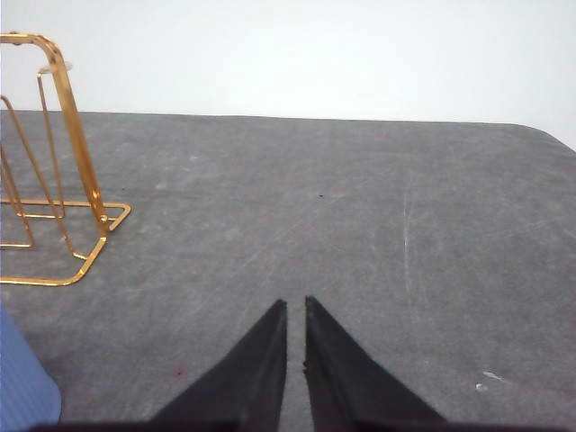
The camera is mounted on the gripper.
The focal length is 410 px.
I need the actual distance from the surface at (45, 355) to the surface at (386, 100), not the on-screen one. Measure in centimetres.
I get 59.0 cm.

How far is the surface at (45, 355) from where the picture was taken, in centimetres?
Looks like 26.1 cm.

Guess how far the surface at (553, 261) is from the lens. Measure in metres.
The depth is 0.359 m.

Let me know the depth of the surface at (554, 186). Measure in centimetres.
Close to 48.9 cm.

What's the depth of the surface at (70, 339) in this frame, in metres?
I'd say 0.272 m.

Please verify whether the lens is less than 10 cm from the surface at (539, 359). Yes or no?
no

